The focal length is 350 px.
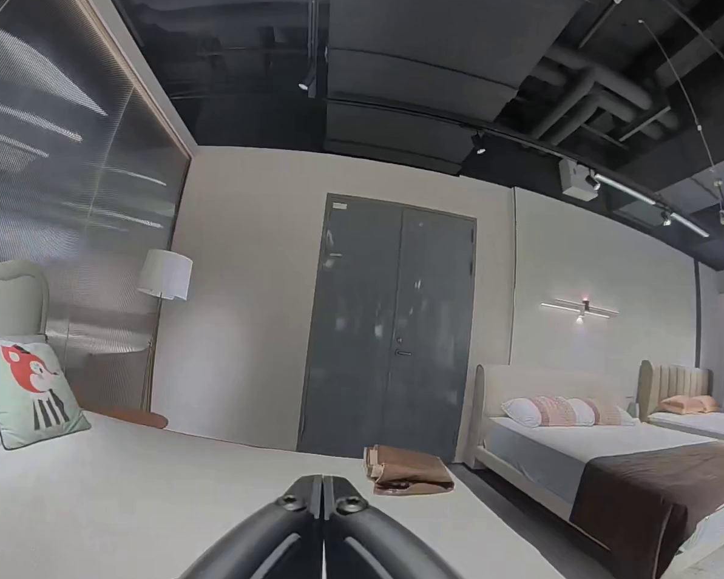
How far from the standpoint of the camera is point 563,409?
98.90 inches

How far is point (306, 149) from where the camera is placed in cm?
318.9

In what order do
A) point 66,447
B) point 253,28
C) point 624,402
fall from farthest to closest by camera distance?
point 624,402, point 253,28, point 66,447

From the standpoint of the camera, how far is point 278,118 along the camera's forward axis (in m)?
3.219

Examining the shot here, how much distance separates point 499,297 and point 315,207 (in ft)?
6.332

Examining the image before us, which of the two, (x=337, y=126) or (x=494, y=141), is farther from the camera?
(x=494, y=141)

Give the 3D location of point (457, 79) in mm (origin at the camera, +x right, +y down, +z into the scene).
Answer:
(680, -1462, 2082)

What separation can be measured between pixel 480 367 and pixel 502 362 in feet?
0.974

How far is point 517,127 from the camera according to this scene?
3.444 m

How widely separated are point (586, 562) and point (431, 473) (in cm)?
115.6

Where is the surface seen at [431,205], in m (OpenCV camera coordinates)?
(0.676, -0.815, 3.255)

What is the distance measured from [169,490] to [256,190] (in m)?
2.818

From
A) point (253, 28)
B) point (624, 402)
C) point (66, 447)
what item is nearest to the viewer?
point (66, 447)

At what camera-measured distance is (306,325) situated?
2909 mm

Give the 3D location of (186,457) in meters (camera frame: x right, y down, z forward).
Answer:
(-0.590, 0.559, 0.964)

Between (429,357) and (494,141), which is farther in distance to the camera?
(494,141)

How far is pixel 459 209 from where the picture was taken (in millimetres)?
3289

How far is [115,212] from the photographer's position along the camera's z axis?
1.931 m

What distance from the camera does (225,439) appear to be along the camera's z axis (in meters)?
2.631

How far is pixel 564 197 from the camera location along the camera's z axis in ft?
11.522

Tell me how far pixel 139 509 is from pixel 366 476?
29.53 inches

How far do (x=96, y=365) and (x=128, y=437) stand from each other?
3.917ft

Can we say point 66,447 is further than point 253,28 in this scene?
No
